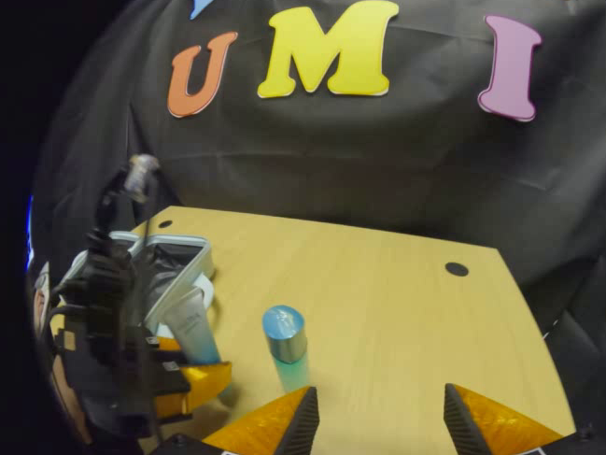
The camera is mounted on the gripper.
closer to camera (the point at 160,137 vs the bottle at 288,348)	bottle at 288,348
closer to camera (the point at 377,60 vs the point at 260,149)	point at 377,60
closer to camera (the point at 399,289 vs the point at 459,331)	point at 459,331
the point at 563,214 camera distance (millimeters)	560
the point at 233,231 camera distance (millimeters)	761
